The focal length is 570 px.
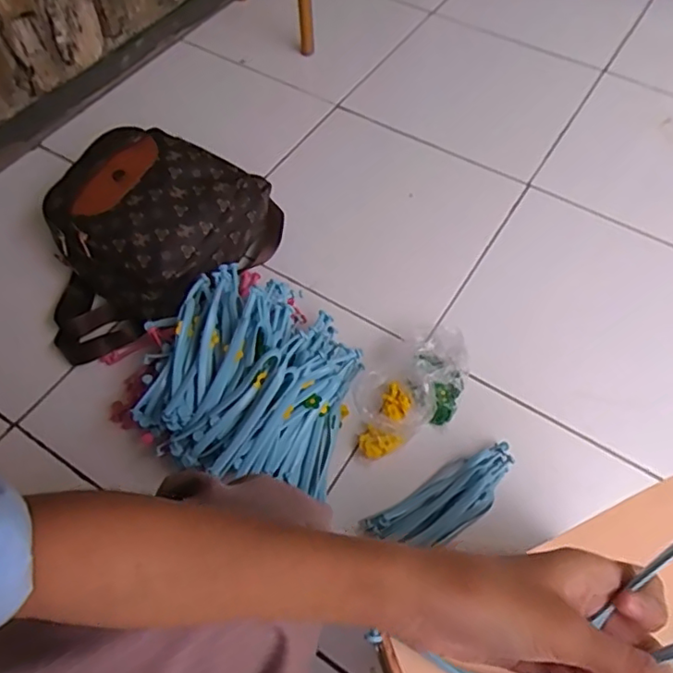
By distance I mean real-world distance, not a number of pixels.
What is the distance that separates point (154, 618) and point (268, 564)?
70mm

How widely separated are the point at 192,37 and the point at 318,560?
117.1 centimetres

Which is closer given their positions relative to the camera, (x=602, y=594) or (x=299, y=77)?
(x=602, y=594)

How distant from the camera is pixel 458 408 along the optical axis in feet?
2.49

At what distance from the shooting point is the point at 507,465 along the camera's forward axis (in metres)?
0.70

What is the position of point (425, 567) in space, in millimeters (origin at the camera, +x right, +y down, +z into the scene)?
(39, 100, 250)

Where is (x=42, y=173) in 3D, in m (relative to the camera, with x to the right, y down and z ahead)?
(-0.510, -0.283, 0.985)

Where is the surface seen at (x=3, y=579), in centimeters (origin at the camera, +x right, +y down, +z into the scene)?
(-14.7, 10.7, 25.2)

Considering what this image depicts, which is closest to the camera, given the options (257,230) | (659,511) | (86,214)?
(659,511)

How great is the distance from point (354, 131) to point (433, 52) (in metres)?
0.27

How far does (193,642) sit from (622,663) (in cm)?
20.3

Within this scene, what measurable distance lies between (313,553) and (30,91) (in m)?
1.01

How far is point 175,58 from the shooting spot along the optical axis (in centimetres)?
112.0

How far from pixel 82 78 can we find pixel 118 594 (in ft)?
3.29

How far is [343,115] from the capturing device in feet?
3.50

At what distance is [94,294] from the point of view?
2.624ft

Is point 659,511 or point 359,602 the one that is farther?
point 659,511

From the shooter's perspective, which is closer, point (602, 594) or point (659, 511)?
point (602, 594)

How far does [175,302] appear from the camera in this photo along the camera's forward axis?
2.495 feet

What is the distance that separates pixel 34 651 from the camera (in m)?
0.32

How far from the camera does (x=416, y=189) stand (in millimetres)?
968

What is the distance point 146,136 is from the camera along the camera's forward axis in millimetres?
787

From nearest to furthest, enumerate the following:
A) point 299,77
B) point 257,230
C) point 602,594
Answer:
point 602,594 → point 257,230 → point 299,77
